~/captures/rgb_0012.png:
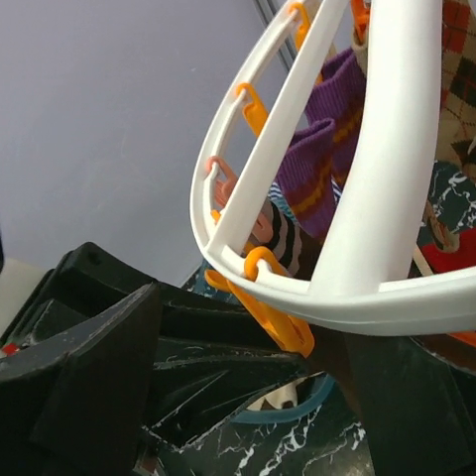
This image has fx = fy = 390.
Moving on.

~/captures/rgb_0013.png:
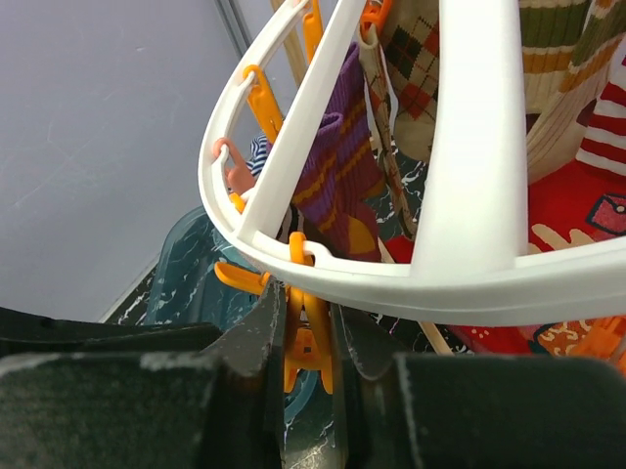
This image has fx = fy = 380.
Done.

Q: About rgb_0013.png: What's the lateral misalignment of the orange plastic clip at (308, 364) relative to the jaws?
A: left: 1 mm
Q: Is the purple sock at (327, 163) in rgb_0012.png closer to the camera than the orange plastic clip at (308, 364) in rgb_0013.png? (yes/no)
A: no
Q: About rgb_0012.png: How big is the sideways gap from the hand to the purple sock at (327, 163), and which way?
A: right: 71 mm
